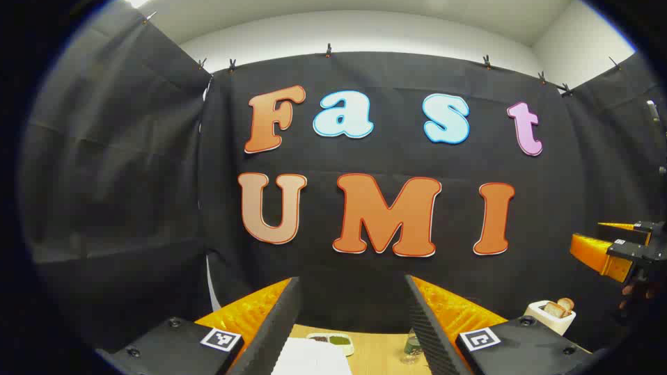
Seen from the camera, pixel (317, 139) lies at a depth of 34.6 in.
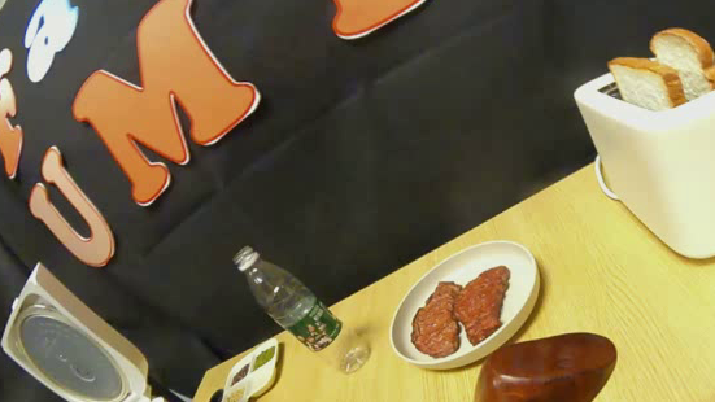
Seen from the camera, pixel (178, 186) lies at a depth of 29.9 in.
